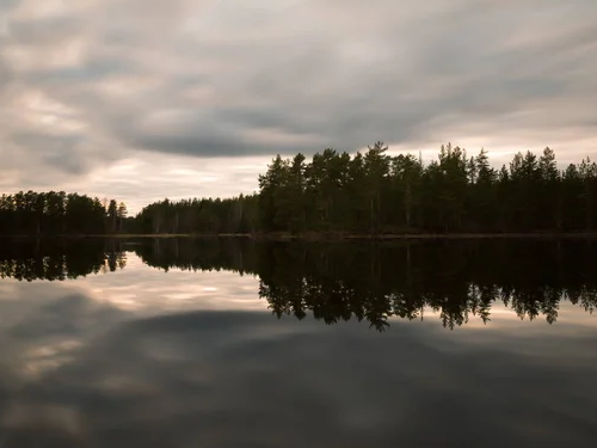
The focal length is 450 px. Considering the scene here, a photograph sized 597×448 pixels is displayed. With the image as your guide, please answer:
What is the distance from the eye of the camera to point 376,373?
32.6ft

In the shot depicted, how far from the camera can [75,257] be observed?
2184 inches

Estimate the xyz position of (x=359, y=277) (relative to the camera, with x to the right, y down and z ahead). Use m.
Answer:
(3.76, 3.29, 27.33)

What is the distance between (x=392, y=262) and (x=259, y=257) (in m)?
17.1

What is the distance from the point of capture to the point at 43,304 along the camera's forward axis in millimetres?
19957

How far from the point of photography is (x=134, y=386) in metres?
9.42

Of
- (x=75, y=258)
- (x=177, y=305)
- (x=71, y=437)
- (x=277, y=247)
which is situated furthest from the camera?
(x=277, y=247)

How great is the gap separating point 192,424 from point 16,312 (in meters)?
14.2

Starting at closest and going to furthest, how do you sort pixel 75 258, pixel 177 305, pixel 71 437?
pixel 71 437 → pixel 177 305 → pixel 75 258

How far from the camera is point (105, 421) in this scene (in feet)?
25.1

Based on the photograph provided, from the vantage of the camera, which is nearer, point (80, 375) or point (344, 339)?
point (80, 375)

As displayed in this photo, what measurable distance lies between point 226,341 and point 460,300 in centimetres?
1055

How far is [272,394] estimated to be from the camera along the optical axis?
344 inches

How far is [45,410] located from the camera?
821 centimetres

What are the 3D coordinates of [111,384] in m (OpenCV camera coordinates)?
(-3.89, 3.35, 9.60)

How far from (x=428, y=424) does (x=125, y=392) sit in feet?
19.1

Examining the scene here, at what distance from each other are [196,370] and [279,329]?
4.63 meters

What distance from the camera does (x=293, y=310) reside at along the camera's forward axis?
708 inches

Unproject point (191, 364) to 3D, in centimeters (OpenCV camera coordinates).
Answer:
(-254, 337, 1088)

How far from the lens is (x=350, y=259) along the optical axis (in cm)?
4111

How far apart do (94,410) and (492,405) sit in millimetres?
7072

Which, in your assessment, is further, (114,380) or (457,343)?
(457,343)

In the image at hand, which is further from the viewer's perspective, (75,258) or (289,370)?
(75,258)
